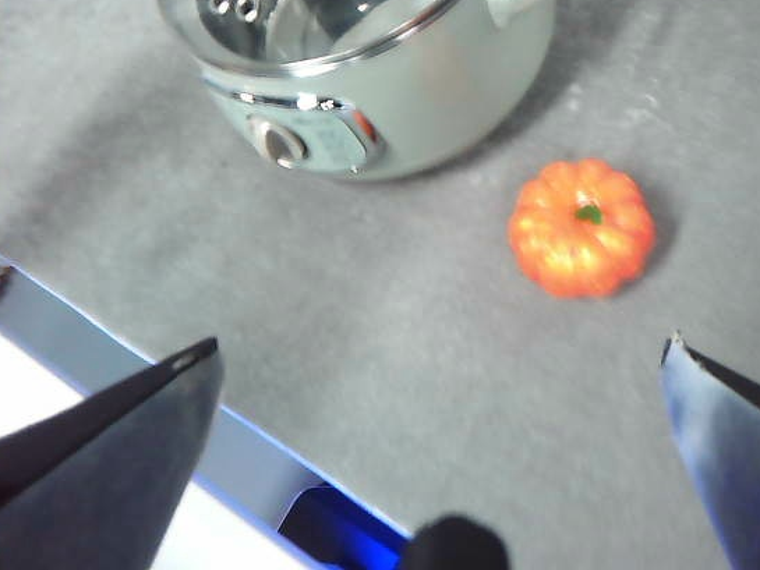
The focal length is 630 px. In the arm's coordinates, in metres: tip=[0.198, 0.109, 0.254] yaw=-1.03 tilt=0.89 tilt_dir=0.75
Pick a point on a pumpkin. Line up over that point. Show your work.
Pumpkin: pixel (583, 229)
Going straight down, the gripper lands at: (547, 488)
Error right in the image ≈ 0.033 m
Error up in the image ≈ 0.128 m
Image right, in the arm's axes = (cos(yaw), sin(yaw)) = (cos(-1.03), sin(-1.03)) = (0.515, -0.857)
Image up, in the arm's axes = (-sin(yaw), cos(yaw)) = (0.857, 0.515)
Move = error right · image right + error up · image up = 0.033 · (0.515, -0.857) + 0.128 · (0.857, 0.515) = (0.127, 0.038) m
New position = tip + move = (0.198, 0.109) + (0.127, 0.038) = (0.325, 0.147) m
Length of the move = √(0.127² + 0.038²) = 0.133 m
Lined up to begin with (within 0.02 m)? 0.133 ≥ 0.02, so no
